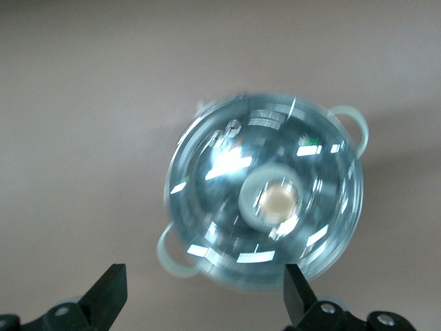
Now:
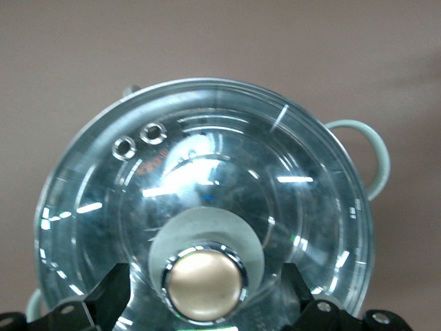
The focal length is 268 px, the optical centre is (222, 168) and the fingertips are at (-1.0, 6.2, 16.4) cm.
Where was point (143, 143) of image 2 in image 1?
[229, 132]
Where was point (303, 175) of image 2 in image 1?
[317, 143]
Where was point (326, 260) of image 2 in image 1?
[337, 192]
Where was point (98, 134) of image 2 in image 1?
[196, 131]
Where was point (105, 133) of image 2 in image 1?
[201, 130]
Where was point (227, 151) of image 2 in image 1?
[270, 134]
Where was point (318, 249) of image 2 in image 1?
[332, 186]
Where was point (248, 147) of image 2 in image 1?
[281, 130]
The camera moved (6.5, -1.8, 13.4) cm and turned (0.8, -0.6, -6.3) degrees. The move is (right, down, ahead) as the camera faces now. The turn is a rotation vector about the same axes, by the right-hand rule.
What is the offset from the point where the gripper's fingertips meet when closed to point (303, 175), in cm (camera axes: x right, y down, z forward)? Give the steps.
Match in image 1: (317, 143)
Lens distortion: small
Without the rotation = (317, 143) rotated by (-0.8, 0.6, 6.3) degrees = (322, 157)
Parallax in x = 322 - 303 = 19 px
Pixels from centre = 322 - 222 = 100 px
Depth = (focal length * move right - pixels from centre * move ahead) / parallax = (268 * 6.5 - 100 * 13.4) / 19 = (1742 - 1340) / 19 = 402 / 19 = 21.2 cm
Right of the camera = (x - centre x) * depth / focal length = (303 - 222) * 21.2 / 268 = 6.4 cm
Down from the camera = (y - centre y) * depth / focal length = (175 - 168) * 21.2 / 268 = 0.6 cm
From the fingertips = (right, down, depth) - fingertips = (6.4, 0.6, 21.2) - (-1.0, 6.2, 16.4) = (7.4, -5.6, 4.8) cm
Is that point where the fingertips would close? no
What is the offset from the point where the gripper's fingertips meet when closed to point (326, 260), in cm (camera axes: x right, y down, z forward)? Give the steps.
Match in image 1: (337, 192)
Lens distortion: small
Without the rotation = (337, 192) rotated by (-0.8, 0.6, 6.3) degrees = (337, 209)
Parallax in y = 209 - 260 = -51 px
Pixels from centre = 209 - 168 = 41 px
Depth = (focal length * move down - pixels from centre * move ahead) / parallax = (268 * (-1.8) - 41 * 13.4) / (-51) = (-482.4 - 549.4) / (-51) = -1031.8 / (-51) = 20.2 cm
Right of the camera = (x - centre x) * depth / focal length = (326 - 222) * 20.2 / 268 = 7.8 cm
Down from the camera = (y - centre y) * depth / focal length = (260 - 168) * 20.2 / 268 = 6.9 cm
From the fingertips = (right, down, depth) - fingertips = (7.8, 6.9, 20.2) - (-1.0, 6.2, 16.4) = (8.8, 0.7, 3.8) cm
Is that point where the fingertips would close? no
